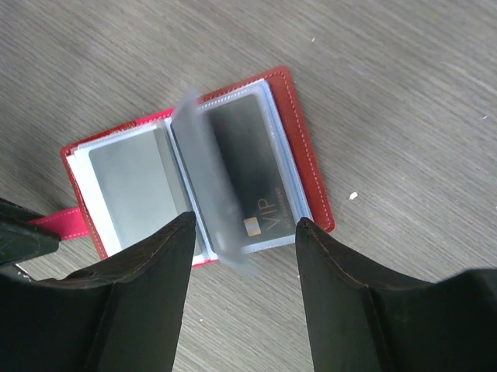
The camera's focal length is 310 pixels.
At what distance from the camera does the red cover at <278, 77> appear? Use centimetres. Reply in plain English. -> Looking through the camera, the red cover at <278, 77> is about 17.7 centimetres away.
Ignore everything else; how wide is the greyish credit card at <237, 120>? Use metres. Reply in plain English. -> The span of the greyish credit card at <237, 120> from edge to edge is 0.030 metres.
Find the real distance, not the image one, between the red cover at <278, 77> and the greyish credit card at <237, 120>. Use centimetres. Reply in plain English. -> The straight-line distance between the red cover at <278, 77> and the greyish credit card at <237, 120> is 3.5 centimetres.
